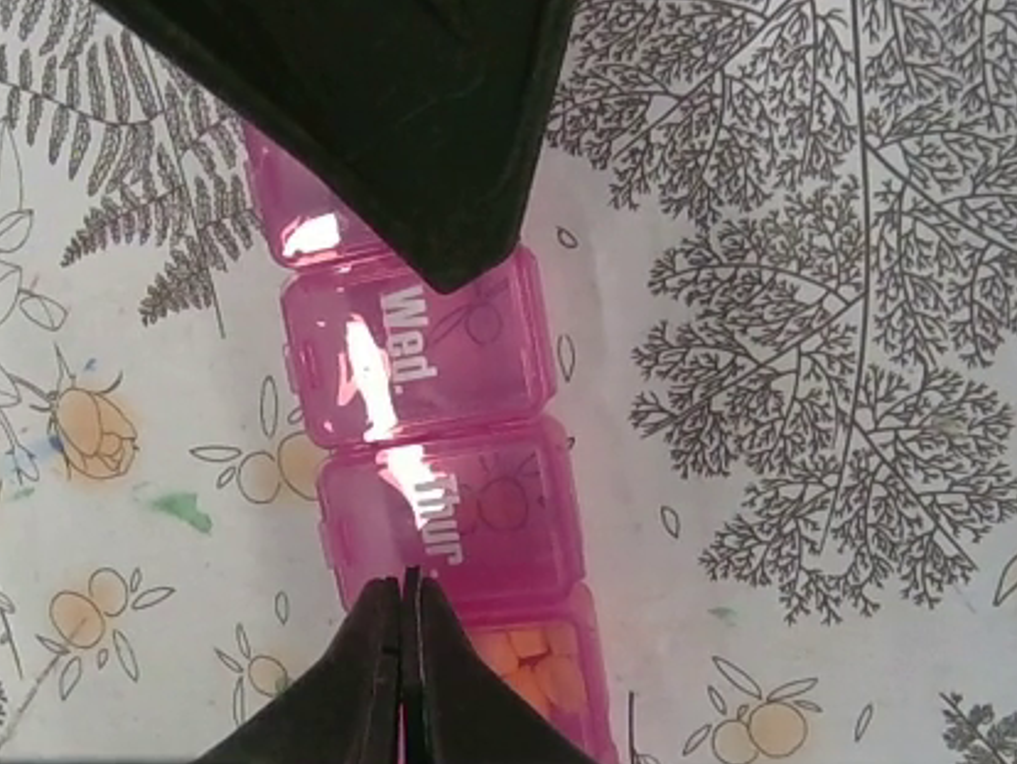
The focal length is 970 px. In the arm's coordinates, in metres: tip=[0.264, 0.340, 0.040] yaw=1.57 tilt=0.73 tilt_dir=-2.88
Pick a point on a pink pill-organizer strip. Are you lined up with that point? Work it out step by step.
Pink pill-organizer strip: at (421, 389)
Going straight down, the gripper lands at: (439, 557)
Gap right in the picture ~ 0.002 m
Gap up in the picture ~ 0.032 m
Picture right, in the arm's axes = (cos(yaw), sin(yaw)) = (cos(1.57), sin(1.57)) = (0.001, 1.000)
Picture up, in the arm's axes = (-sin(yaw), cos(yaw)) = (-1.000, 0.001)
Move = gap right * picture right + gap up * picture up = 0.002 * (0.001, 1.000) + 0.032 * (-1.000, 0.001) = (-0.032, 0.002) m
Target = tip + move = (0.264, 0.340) + (-0.032, 0.002) = (0.232, 0.342) m
Distance to move = sqrt((-0.032)**2 + 0.002**2) = 0.032 m
Lined up (within 0.02 m)? 0.032 >= 0.02, so no
